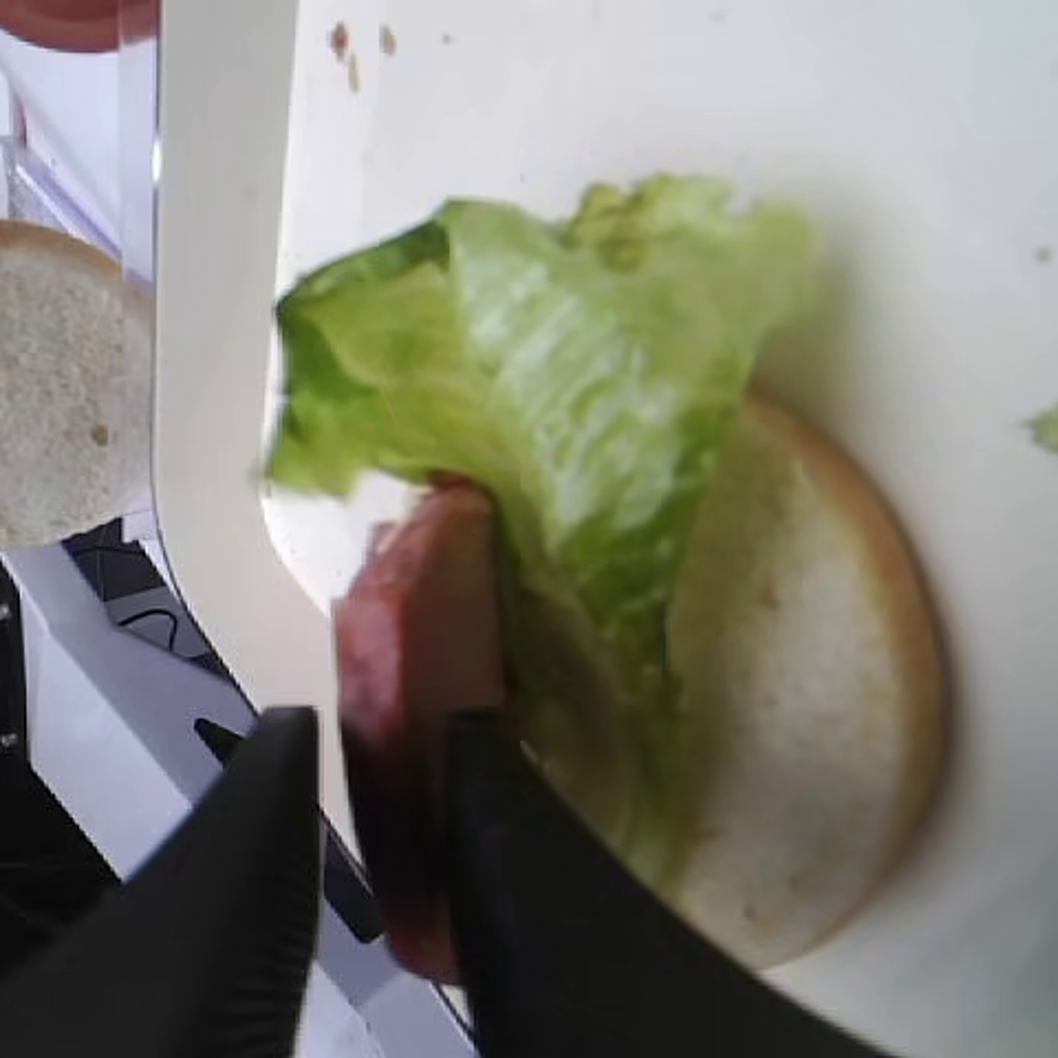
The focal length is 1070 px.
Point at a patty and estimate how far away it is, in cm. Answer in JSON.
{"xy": [413, 640], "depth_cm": 11.0}
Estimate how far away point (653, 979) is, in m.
0.069
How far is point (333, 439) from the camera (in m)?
0.125
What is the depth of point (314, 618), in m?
0.250
